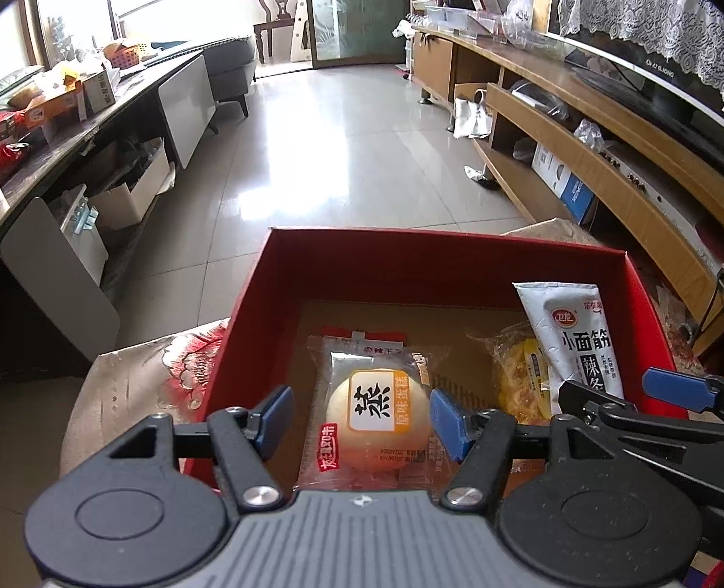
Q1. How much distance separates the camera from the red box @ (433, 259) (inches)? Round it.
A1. 9

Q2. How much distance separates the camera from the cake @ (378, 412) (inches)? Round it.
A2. 6

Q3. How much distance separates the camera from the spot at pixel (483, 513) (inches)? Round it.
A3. 2

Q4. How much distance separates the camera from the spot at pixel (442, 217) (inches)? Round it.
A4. 31

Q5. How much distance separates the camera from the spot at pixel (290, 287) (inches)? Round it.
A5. 10

